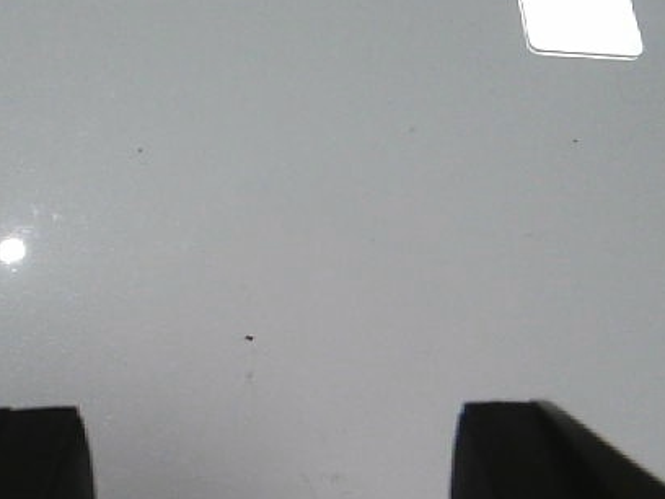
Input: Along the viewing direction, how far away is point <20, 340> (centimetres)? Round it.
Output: 38 cm.
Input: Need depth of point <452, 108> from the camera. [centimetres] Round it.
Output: 50 cm.
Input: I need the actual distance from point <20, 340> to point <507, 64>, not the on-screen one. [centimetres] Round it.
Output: 34 cm.
